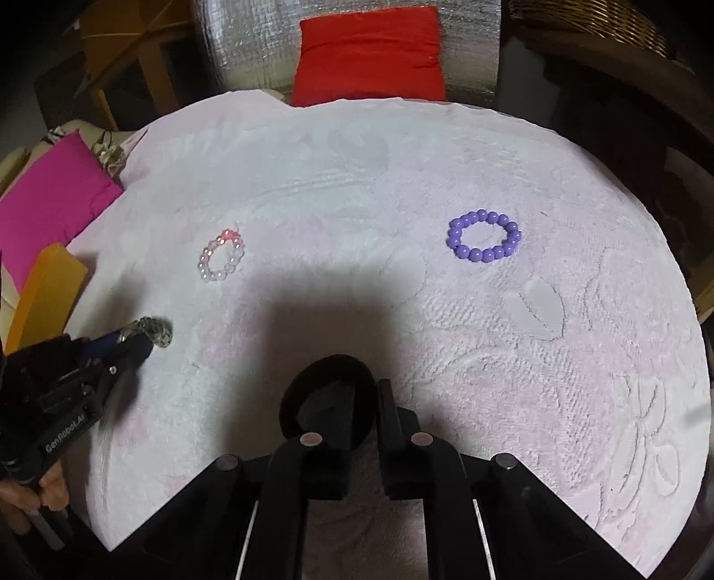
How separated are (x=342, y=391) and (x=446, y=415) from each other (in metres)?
0.052

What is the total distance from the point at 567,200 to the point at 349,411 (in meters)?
0.285

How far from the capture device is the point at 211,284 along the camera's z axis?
17.8cm

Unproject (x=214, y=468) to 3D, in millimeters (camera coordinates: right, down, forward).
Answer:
(-43, 45, 63)

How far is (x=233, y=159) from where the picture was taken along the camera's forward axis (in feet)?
1.001

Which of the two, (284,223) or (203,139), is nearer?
(284,223)

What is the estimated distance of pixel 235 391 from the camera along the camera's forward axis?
13.5 cm

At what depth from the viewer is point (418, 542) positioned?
0.296 ft

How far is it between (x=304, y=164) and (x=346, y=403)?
25.4 centimetres

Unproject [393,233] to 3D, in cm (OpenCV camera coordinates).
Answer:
(2.2, -5.7, 18.5)

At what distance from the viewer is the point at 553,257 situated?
168 mm

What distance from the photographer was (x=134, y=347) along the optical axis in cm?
13.5

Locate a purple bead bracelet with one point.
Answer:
(484,235)

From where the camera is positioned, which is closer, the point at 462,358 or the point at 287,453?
the point at 287,453

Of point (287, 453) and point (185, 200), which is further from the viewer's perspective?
point (185, 200)

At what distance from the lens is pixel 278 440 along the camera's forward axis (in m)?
0.121

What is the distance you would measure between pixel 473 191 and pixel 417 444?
0.217m

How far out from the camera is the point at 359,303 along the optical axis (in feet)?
0.519
